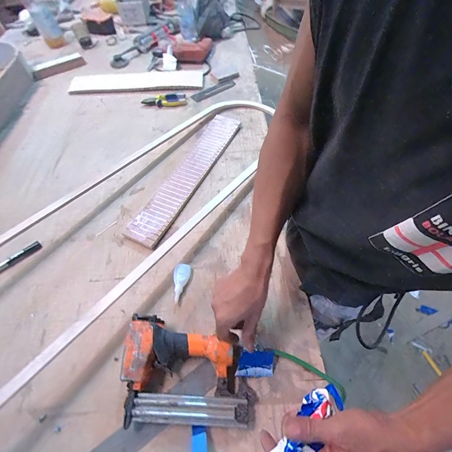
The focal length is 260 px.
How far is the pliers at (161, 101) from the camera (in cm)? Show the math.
Edge pixels: (140, 102), (186, 100)
Physical span across the view ≈ 16.6 cm
Span in the image = √((186 - 140)² + (102 - 100)²) = 46 px
Depth = focal length × physical span / span in the image = 260 × 16.6 / 46 = 93.8 cm
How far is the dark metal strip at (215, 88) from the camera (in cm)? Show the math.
Edge pixels: (192, 99), (239, 76)
Physical span across the view ≈ 19.9 cm
Span in the image = √((239 - 192)² + (99 - 76)²) = 52 px
Depth = focal length × physical span / span in the image = 260 × 19.9 / 52 = 99.5 cm
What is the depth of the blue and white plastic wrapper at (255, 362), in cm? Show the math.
Edge pixels: (237, 363), (275, 363)
Physical span across the view ≈ 6.8 cm
Span in the image = 275 - 237 = 38 px
Depth = focal length × physical span / span in the image = 260 × 6.8 / 38 = 46.5 cm
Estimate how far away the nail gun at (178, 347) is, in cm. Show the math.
Edge pixels: (126, 382), (245, 382)
Physical span across the view ≈ 21.0 cm
Span in the image = 245 - 126 = 119 px
Depth = focal length × physical span / span in the image = 260 × 21.0 / 119 = 45.9 cm
